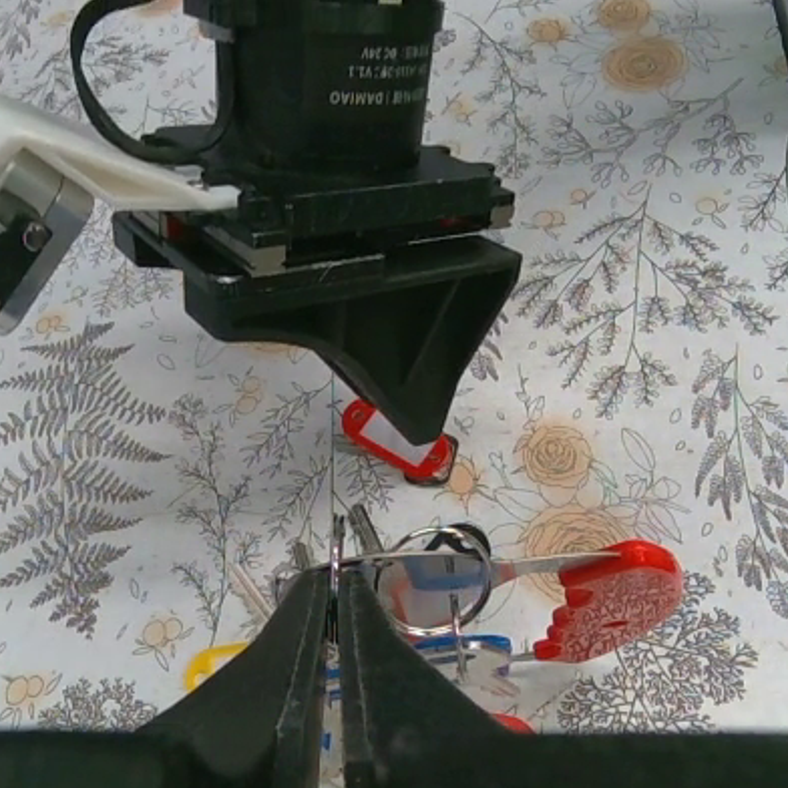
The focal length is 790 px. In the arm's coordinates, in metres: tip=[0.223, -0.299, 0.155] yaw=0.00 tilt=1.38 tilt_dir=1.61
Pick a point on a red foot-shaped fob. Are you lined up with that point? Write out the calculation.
Red foot-shaped fob: pixel (622, 596)
Where the gripper would land if lowered vertically: (421, 732)
Gap right in the image ≈ 0.058 m
Gap up in the image ≈ 0.007 m
Image right, in the arm's axes = (cos(yaw), sin(yaw)) = (cos(0.00), sin(0.00)) = (1.000, 0.000)
Image up, in the arm's axes = (-sin(yaw), cos(yaw)) = (0.000, 1.000)
Move = gap right × image right + gap up × image up = 0.058 × (1.000, 0.000) + 0.007 × (0.000, 1.000) = (0.058, 0.007) m
Target = tip + move = (0.223, -0.299) + (0.058, 0.007) = (0.281, -0.292) m
Distance to move = √(0.058² + 0.007²) = 0.058 m
Lined up (within 0.02 m)? 0.058 ≥ 0.02, so no
